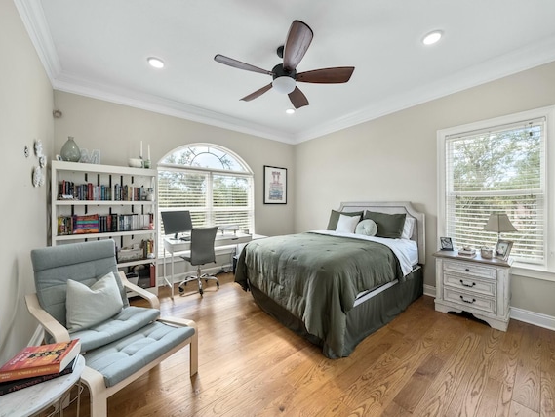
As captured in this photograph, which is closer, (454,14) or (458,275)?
(454,14)

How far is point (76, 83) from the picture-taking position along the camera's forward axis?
3.02m

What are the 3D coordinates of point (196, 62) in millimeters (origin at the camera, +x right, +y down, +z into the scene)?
(-898, -1628, 2663)

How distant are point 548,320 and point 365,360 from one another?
6.65 feet

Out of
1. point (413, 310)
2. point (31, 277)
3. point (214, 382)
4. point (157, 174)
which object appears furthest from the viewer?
point (157, 174)

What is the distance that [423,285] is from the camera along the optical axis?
3.17m

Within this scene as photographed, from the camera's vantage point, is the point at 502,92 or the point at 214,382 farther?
the point at 502,92

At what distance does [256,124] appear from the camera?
15.1 feet

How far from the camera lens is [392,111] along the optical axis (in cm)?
354

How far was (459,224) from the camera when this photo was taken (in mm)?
2894

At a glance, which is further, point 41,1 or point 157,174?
point 157,174

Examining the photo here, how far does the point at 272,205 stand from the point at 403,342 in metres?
3.44

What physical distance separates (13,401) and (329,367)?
5.74 feet

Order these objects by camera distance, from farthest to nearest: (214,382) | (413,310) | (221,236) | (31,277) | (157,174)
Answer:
1. (221,236)
2. (157,174)
3. (413,310)
4. (31,277)
5. (214,382)

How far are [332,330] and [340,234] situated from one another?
1.64m

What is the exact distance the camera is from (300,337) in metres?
2.26

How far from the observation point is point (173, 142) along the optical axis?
12.5 ft

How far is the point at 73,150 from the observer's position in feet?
9.29

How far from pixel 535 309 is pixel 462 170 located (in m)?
1.64

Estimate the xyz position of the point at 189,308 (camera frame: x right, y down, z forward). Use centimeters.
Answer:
(-107, 122, 292)

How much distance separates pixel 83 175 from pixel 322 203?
3.80 m

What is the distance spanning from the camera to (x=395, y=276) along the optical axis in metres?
2.53

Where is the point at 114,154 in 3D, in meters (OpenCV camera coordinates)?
(-2.25, -0.75, 3.35)
